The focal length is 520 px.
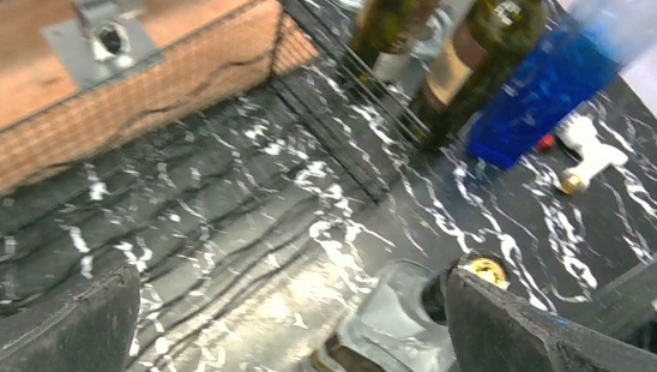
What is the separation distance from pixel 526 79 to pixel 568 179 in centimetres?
16.9

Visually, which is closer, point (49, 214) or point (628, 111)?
point (49, 214)

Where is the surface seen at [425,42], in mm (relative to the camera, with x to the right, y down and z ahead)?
(127, -189, 708)

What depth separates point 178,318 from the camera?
477mm

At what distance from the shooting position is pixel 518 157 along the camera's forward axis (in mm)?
634

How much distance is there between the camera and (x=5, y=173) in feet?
1.600

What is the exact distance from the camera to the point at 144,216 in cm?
51.3

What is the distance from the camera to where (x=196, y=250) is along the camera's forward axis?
0.510 meters

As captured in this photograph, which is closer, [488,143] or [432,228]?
[432,228]

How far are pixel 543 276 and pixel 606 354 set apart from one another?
55.3 cm

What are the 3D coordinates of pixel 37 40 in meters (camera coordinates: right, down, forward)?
(-0.320, -0.160, 0.559)

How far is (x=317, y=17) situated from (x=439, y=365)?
0.493 m

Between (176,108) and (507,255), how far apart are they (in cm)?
40.7

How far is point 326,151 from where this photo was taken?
0.599 meters

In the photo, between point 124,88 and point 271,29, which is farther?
point 271,29

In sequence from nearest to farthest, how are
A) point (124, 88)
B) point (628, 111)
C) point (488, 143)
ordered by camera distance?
1. point (124, 88)
2. point (488, 143)
3. point (628, 111)

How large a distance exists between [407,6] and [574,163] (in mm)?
322

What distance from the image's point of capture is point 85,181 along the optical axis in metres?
0.514

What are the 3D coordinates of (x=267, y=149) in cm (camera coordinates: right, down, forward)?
(-6.8, -4.0, 58.3)

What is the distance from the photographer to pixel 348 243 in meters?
0.555

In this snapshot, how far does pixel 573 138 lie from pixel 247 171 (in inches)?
16.07

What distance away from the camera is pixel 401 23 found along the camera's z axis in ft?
1.785

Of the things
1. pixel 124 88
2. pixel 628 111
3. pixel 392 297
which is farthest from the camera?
pixel 628 111
